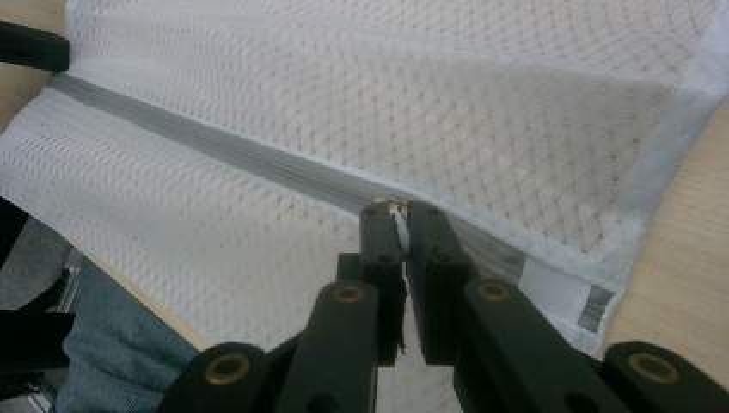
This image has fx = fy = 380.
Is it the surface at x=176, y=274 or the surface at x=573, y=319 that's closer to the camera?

surface at x=573, y=319

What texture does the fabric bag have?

The fabric has a mesh texture with a diamond-like pattern of small holes.

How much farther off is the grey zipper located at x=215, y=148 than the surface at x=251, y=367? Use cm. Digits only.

15.9

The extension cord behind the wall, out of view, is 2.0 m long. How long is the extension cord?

The extension cord is 2.0 m long.

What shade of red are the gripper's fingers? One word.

Black

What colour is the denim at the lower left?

The denim is blue.

